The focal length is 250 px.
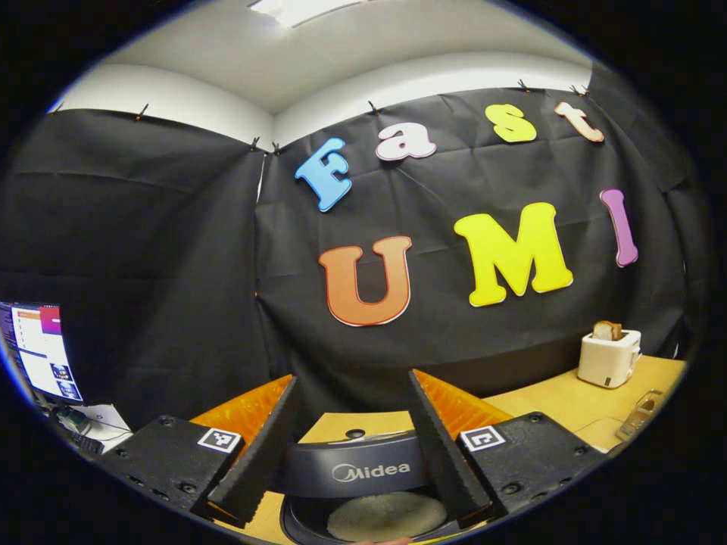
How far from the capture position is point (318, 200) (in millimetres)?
907

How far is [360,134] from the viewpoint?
890 millimetres

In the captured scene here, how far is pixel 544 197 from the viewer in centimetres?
57.9

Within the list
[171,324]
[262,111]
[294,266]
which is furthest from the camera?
[262,111]

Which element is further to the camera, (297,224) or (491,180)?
(297,224)

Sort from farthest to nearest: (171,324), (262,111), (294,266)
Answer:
(262,111) → (294,266) → (171,324)

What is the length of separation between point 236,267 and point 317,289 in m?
0.347

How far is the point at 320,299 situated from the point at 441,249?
434 mm

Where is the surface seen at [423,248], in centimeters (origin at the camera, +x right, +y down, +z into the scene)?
(18.5, -8.3, 72.1)

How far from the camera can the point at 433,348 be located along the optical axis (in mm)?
662

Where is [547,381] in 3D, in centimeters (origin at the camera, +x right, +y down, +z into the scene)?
(62.7, 41.2, 55.6)

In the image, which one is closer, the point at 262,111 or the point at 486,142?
the point at 486,142

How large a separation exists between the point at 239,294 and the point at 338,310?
1.301 feet

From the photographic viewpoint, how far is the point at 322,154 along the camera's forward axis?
0.927 metres

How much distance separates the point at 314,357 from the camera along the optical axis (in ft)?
2.544

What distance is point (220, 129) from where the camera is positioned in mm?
1067

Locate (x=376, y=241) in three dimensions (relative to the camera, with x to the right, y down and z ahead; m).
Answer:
(0.043, -0.116, 0.780)

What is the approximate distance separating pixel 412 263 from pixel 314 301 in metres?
0.356

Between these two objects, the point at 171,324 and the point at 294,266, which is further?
the point at 294,266

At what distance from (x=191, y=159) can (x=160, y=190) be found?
22.2 centimetres

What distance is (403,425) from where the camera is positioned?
2.012ft

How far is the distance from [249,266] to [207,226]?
252 millimetres

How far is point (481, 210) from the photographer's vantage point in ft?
2.171
